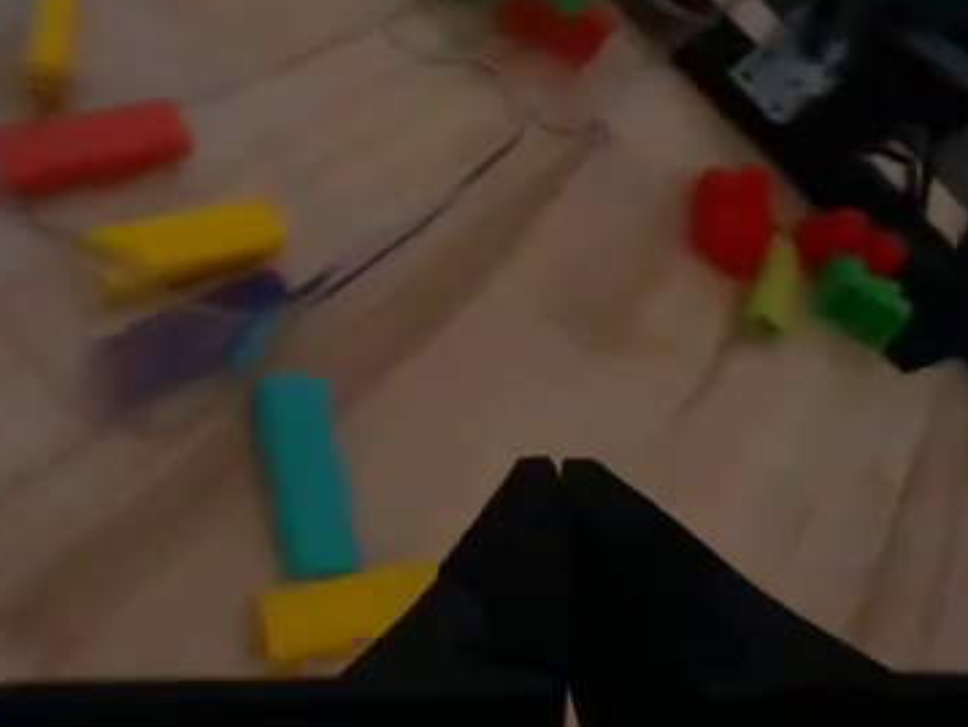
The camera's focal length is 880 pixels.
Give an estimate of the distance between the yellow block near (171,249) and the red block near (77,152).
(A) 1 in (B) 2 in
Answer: B
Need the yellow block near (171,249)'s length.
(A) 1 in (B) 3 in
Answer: B
